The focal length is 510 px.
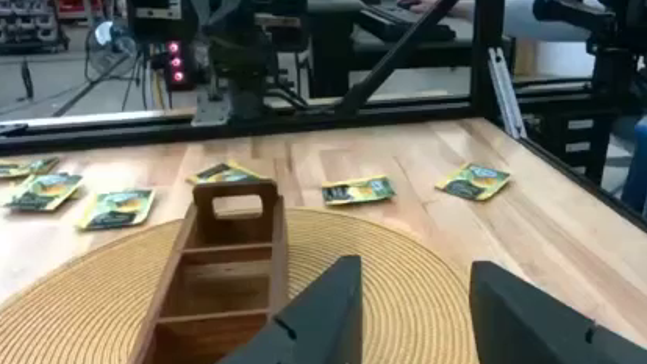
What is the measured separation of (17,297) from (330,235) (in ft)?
0.700

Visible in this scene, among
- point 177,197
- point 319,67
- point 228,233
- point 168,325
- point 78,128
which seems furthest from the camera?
point 319,67

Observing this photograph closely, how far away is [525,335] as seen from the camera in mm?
73

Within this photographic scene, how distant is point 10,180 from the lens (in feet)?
1.827

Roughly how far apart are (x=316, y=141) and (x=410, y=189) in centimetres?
15.5

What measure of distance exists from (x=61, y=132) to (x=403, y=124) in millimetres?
427

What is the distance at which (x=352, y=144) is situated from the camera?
0.584 m

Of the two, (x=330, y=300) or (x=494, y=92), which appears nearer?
(x=330, y=300)

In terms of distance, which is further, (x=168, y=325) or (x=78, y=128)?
(x=78, y=128)

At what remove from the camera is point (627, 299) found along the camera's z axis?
0.318 m

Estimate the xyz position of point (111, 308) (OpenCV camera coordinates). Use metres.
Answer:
(-0.134, 0.081, 0.337)

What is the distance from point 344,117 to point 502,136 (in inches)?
8.50

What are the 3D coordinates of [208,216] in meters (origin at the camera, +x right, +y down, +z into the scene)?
(-0.082, 0.025, 0.377)

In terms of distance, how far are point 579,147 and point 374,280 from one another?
21.76 inches

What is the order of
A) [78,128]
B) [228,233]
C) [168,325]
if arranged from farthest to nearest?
[78,128], [228,233], [168,325]

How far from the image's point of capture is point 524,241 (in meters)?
0.392

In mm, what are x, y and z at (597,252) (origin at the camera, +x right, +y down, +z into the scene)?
(213, 55, 371)

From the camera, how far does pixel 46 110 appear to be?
321.2 centimetres

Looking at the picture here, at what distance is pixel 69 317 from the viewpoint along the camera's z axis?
32.9 centimetres

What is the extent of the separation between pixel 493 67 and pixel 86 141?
1.735ft

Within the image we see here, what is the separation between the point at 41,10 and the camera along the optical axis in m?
3.880

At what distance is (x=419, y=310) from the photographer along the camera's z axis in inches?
12.30
